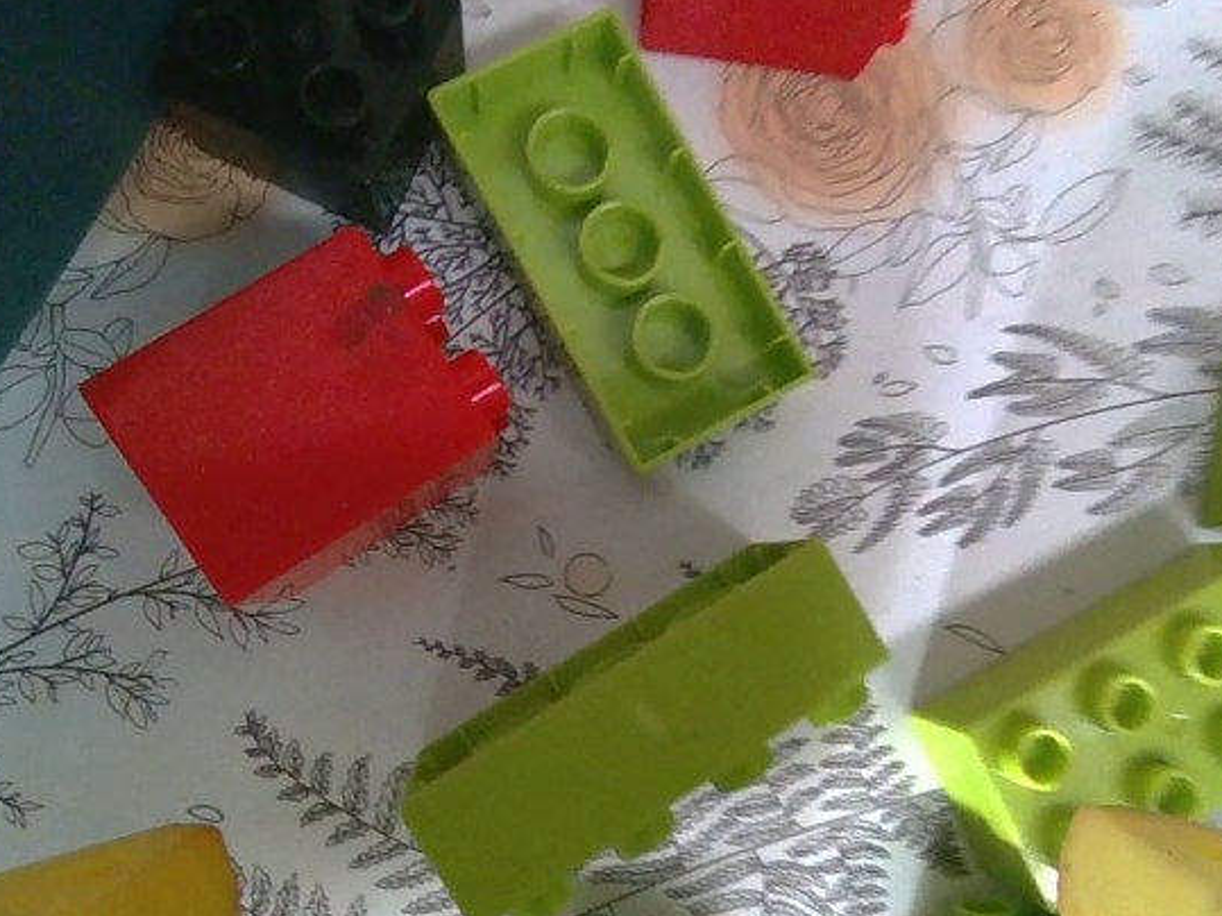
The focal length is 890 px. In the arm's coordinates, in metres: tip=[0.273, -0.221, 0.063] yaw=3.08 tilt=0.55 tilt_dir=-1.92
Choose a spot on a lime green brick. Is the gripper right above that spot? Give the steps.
Lime green brick: at (572, 769)
Where the gripper would land: (622, 824)
Error right in the picture ~ -0.005 m
Error up in the picture ~ 0.007 m
Picture right, in the arm's axes = (cos(yaw), sin(yaw)) = (cos(3.08), sin(3.08)) = (-0.998, 0.062)
Picture up, in the arm's axes = (-sin(yaw), cos(yaw)) = (-0.062, -0.998)
Move = error right * picture right + error up * picture up = -0.005 * (-0.998, 0.062) + 0.007 * (-0.062, -0.998) = (0.005, -0.007) m
Target = tip + move = (0.273, -0.221) + (0.005, -0.007) = (0.278, -0.228) m
Length of the move = sqrt(0.005**2 + (-0.007)**2) = 0.009 m
Lined up (within 0.02 m)? 0.009 < 0.02, so yes
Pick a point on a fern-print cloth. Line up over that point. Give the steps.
Fern-print cloth: at (1021, 309)
Where the gripper would land: (622, 824)
Error right in the picture ~ 0.076 m
Error up in the picture ~ 0.079 m
Picture right, in the arm's axes = (cos(yaw), sin(yaw)) = (cos(3.08), sin(3.08)) = (-0.998, 0.062)
Picture up, in the arm's axes = (-sin(yaw), cos(yaw)) = (-0.062, -0.998)
Move = error right * picture right + error up * picture up = 0.076 * (-0.998, 0.062) + 0.079 * (-0.062, -0.998) = (-0.081, -0.074) m
Target = tip + move = (0.273, -0.221) + (-0.081, -0.074) = (0.192, -0.295) m
Length of the move = sqrt((-0.081)**2 + (-0.074)**2) = 0.110 m
Lined up before moving (within 0.02 m)? 0.110 >= 0.02, so no
